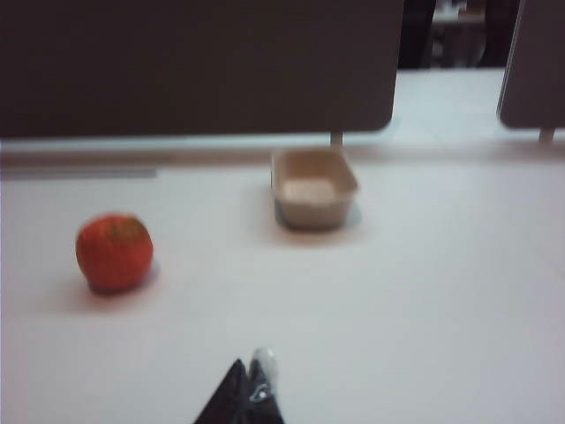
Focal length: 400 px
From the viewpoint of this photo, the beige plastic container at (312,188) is sixty-one centimetres away.
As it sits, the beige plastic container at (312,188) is five centimetres tall.
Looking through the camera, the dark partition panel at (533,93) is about seventy-two centimetres away.
